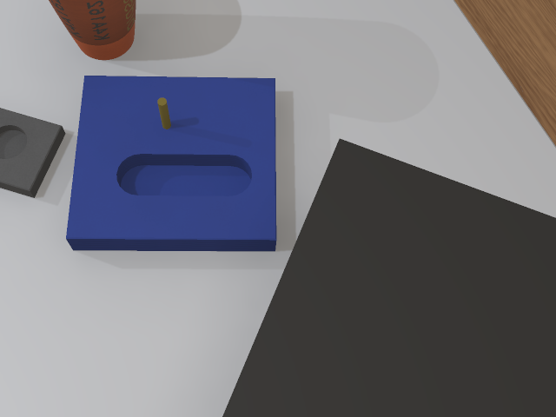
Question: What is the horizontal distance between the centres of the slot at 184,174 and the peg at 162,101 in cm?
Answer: 3 cm

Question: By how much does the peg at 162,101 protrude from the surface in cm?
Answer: 2 cm

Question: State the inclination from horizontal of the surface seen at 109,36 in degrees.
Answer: 81°

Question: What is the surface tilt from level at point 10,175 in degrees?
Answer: 0°

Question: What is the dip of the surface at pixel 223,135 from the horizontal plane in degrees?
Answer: 0°

